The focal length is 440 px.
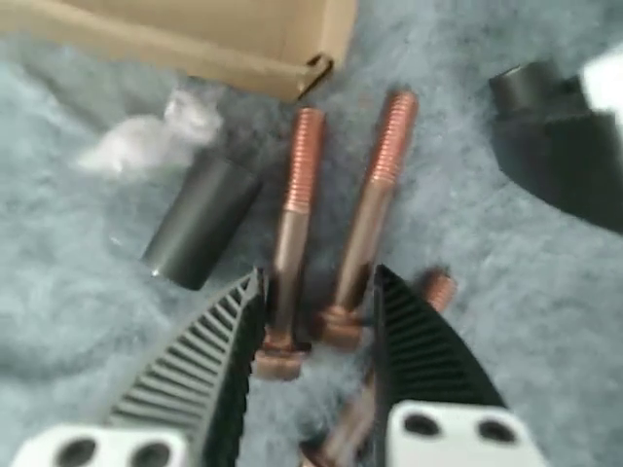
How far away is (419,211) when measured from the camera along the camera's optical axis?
136 mm

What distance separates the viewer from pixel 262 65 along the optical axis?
9.7 centimetres

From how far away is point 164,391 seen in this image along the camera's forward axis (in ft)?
0.28

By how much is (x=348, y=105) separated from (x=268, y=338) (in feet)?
0.23

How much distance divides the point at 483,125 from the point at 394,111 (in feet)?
0.10

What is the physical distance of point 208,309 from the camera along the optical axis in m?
0.11

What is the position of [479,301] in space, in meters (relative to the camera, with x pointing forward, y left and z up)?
(0.141, -0.054, -0.021)

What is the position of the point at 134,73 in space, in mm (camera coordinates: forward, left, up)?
(124, 49, 45)

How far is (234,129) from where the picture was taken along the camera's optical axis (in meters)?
0.13

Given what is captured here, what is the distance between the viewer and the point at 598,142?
0.08 metres

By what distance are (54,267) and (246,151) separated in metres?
0.06

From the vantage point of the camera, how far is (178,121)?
12.0 centimetres

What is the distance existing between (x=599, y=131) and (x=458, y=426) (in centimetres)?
5.6

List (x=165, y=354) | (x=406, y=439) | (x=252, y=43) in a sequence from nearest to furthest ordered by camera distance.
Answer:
(x=406, y=439), (x=165, y=354), (x=252, y=43)

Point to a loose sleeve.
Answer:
(196, 218)

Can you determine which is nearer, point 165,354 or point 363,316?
point 165,354

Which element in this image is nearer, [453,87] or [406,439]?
[406,439]

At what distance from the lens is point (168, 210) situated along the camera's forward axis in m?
0.12
